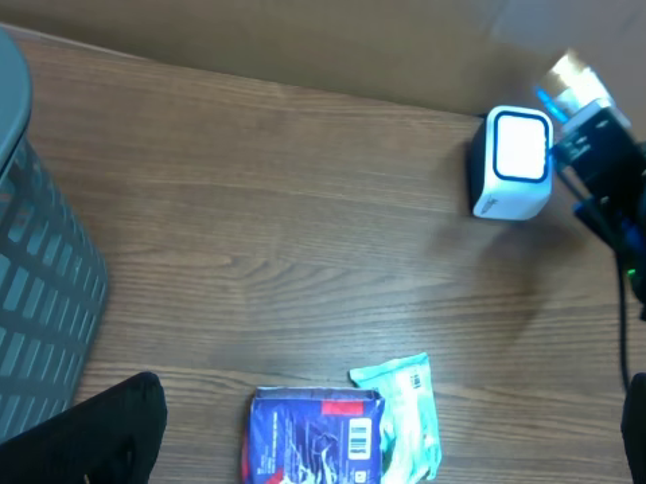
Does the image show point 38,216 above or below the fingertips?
Above.
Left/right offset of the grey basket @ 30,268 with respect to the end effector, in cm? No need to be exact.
24 cm to the left.
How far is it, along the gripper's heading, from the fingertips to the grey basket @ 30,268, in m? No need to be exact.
0.18 m.
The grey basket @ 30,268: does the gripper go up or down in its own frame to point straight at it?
Down.
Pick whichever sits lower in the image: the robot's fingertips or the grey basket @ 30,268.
The robot's fingertips.
